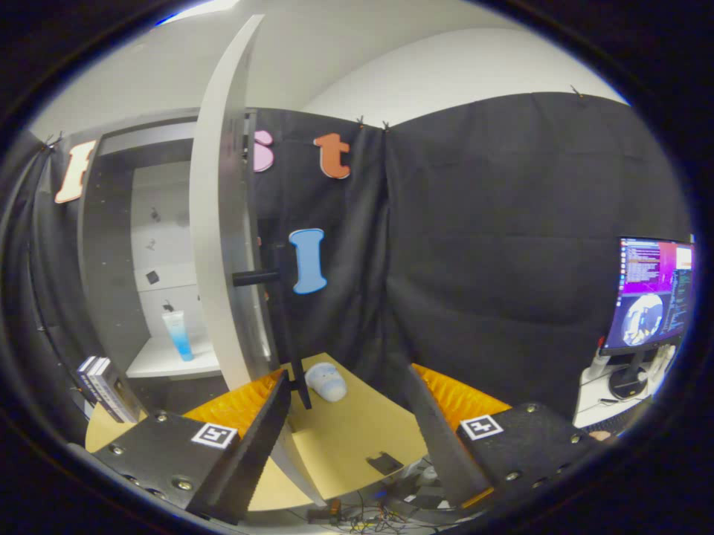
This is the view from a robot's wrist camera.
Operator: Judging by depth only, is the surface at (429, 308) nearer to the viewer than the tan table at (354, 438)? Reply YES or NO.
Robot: NO
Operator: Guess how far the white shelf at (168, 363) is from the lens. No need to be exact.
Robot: 40 centimeters, roughly.
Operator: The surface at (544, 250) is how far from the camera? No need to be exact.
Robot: Roughly 68 centimeters from the viewpoint.
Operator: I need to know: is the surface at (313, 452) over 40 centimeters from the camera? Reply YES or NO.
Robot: YES
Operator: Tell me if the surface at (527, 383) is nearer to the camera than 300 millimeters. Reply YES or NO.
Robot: NO
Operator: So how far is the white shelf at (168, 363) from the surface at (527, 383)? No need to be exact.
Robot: About 124 centimeters apart.
